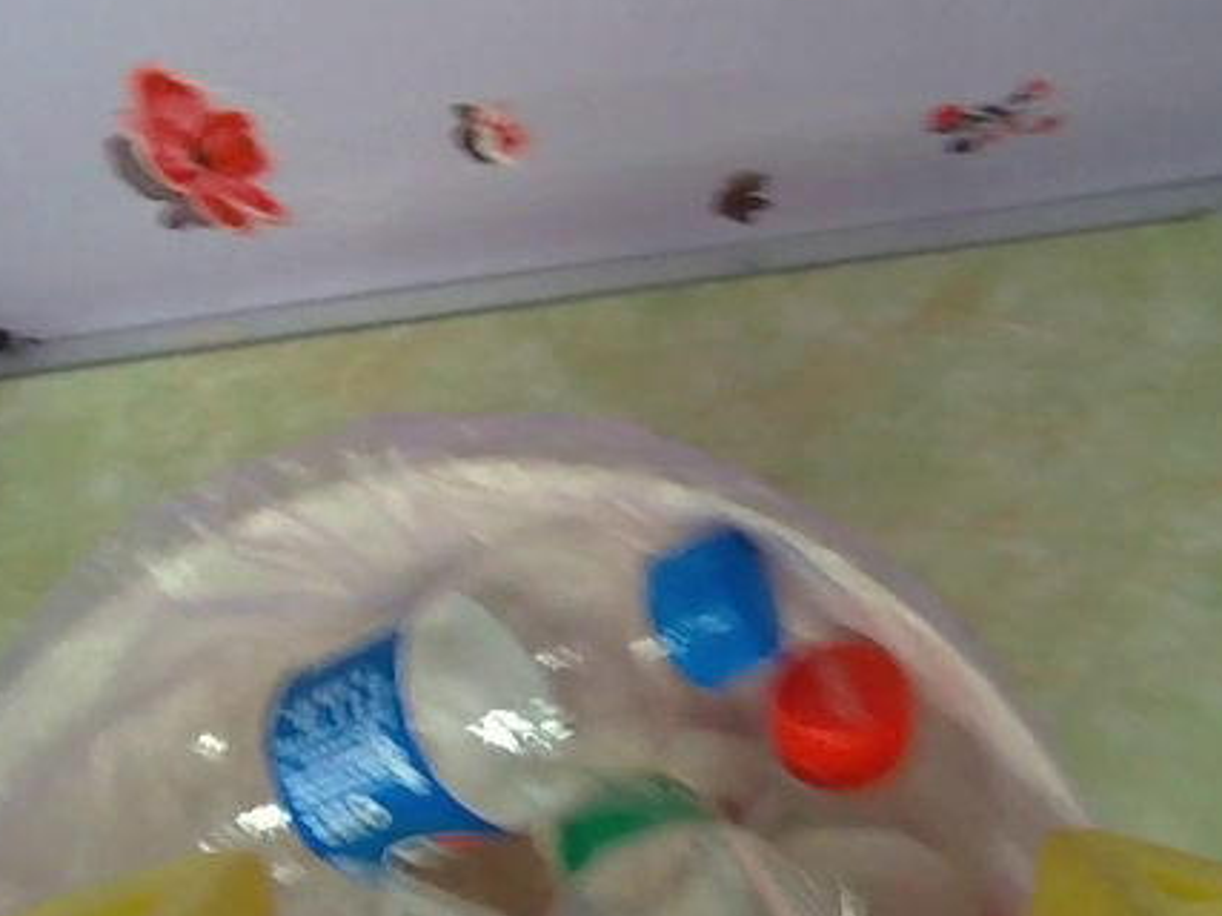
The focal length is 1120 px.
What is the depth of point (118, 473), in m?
0.637
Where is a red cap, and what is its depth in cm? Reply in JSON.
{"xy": [842, 711], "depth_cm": 22.4}
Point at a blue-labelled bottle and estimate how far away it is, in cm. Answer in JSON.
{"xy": [396, 748], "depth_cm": 23.6}
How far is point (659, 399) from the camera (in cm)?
60.2
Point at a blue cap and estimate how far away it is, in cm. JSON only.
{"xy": [714, 608], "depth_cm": 22.8}
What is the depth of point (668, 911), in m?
0.217
